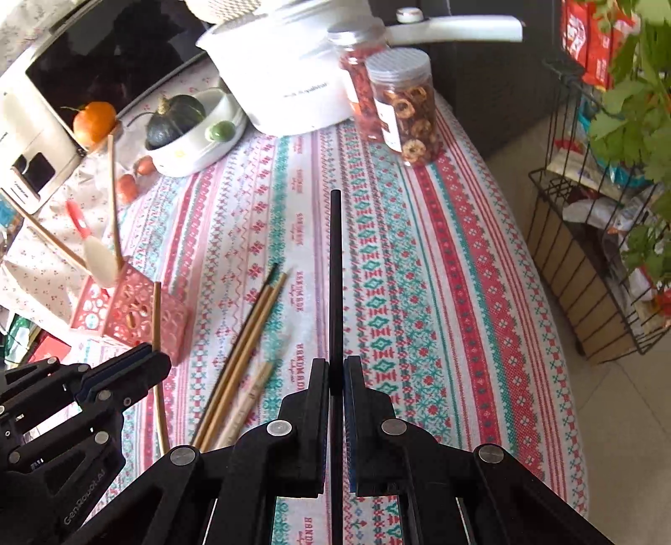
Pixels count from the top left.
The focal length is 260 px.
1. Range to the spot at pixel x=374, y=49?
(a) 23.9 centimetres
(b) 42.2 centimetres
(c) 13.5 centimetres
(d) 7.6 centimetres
(a)
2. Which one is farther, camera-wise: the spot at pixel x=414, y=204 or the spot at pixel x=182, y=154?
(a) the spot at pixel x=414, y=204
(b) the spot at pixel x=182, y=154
(b)
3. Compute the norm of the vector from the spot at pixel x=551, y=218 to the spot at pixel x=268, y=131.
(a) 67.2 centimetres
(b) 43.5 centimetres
(b)
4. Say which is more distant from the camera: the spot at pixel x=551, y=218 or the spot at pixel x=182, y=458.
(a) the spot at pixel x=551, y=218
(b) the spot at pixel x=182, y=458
(a)
